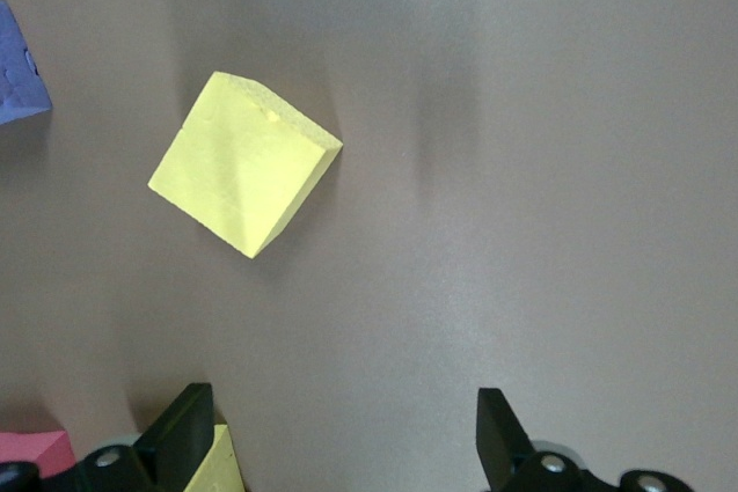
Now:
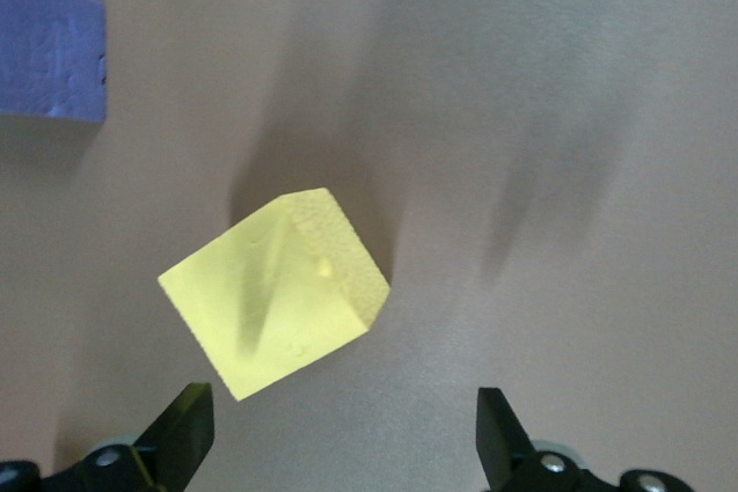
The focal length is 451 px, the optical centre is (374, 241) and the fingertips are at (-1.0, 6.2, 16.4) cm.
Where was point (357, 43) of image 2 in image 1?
out of view
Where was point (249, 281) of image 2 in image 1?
[219, 154]
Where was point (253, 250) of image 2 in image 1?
[211, 126]
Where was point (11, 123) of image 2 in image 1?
out of view
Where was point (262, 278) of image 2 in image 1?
[228, 146]
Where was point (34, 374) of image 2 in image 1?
[85, 357]
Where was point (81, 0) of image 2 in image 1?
out of view
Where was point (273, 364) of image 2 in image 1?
[264, 211]
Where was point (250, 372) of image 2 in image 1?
[249, 228]
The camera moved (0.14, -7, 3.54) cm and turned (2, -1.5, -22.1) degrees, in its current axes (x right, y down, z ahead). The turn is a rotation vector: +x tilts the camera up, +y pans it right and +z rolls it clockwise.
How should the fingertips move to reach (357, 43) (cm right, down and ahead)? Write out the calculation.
Same point in image 1: out of view, so can't triangulate
Depth ~ 20.4 cm
Right of the camera = (x - centre x) * depth / focal length = (357 - 374) * 20.4 / 451 = -0.8 cm
Down from the camera = (y - centre y) * depth / focal length = (43 - 241) * 20.4 / 451 = -9.0 cm
From the fingertips = (right, down, depth) - fingertips = (-0.8, -9.0, 20.4) - (-1.0, 6.2, 16.4) = (0.2, -15.2, 4.0) cm
Would closing now pinch that exact spot? no
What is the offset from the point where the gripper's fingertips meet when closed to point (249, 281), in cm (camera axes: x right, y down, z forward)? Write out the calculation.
Same point in image 1: (219, 154)
Lens distortion: small
With the camera's turn undone = (219, 154) rotated by (-2, 1.5, 22.1) degrees = (273, 122)
Parallax in y = 122 - 281 = -159 px
Pixels from centre = 122 - 241 = -119 px
Depth = (focal length * move down - pixels from centre * move ahead) / parallax = (451 * (-7) - (-119) * 3.54) / (-159) = (-3157 - (-421.26)) / (-159) = -2735.74 / (-159) = 17.2 cm
Right of the camera = (x - centre x) * depth / focal length = (249 - 374) * 17.2 / 451 = -4.8 cm
Down from the camera = (y - centre y) * depth / focal length = (281 - 241) * 17.2 / 451 = 1.5 cm
From the fingertips = (right, down, depth) - fingertips = (-4.8, 1.5, 17.2) - (-1.0, 6.2, 16.4) = (-3.8, -4.7, 0.8) cm
Would closing now pinch that exact spot? no
